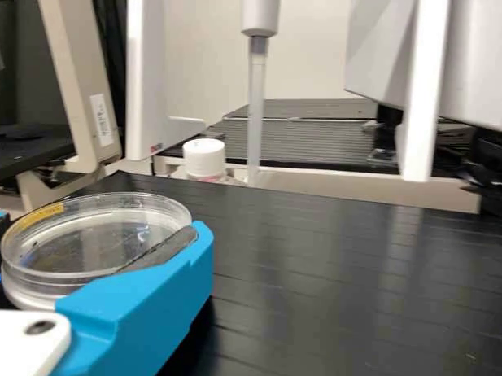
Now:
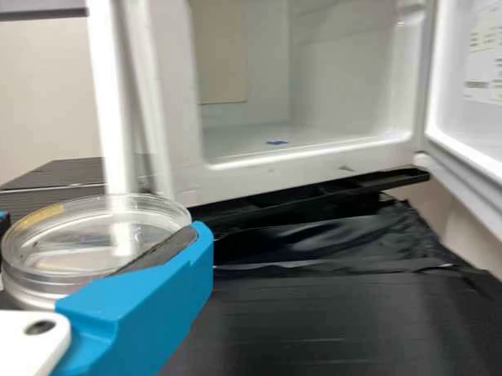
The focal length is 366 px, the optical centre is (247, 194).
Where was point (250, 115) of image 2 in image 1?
out of view
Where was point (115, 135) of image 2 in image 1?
[436, 39]
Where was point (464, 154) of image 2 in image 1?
out of view
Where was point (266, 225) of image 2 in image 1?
out of view
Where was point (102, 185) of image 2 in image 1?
[323, 121]
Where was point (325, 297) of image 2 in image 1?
out of view
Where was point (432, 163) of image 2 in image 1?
out of view
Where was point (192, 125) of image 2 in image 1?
out of view
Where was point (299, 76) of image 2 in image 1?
out of view
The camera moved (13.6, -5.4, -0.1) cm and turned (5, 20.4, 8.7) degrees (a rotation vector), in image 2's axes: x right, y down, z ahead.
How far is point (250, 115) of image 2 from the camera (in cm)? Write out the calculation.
In image 1: out of view, so can't triangulate
Depth ≈ 62.7 cm
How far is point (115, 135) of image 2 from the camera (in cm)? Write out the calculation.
In image 1: (436, 39)
Lens distortion: small
Corrected for the turn = (436, 39) rotated by (-5, -20.4, -8.7) degrees = (269, 74)
Disparity in x = 269 − 115 = 154 px
Pixels from centre = 269 − 247 = 22 px
Depth = (focal length × move right − pixels from centre × move ahead) ÷ disparity = (366 × 13.6 − 22 × (-0.1)) ÷ 154 = (4977.6 − (-2.2)) ÷ 154 = 4979.8 ÷ 154 = 32.3 cm
